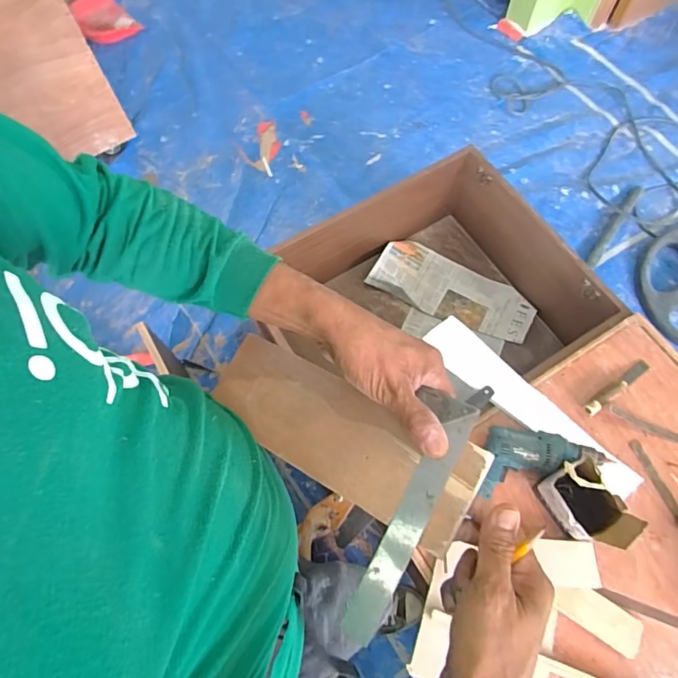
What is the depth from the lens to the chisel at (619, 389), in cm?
110.1
